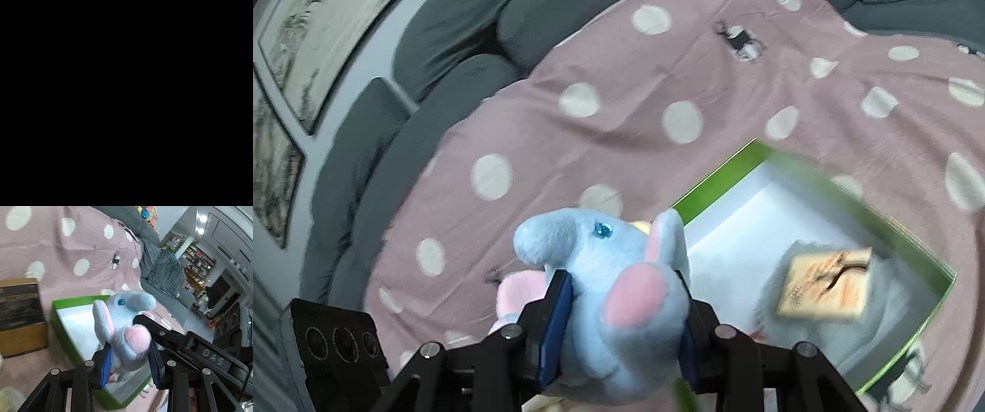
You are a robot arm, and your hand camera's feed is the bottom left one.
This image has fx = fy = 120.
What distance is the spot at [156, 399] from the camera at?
27.3 centimetres
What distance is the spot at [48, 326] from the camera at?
25.7 centimetres
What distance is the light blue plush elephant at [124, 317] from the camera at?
13.2 centimetres
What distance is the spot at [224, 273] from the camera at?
323.4 centimetres
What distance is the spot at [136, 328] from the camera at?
10.6 centimetres
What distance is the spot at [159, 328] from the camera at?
11.8 centimetres
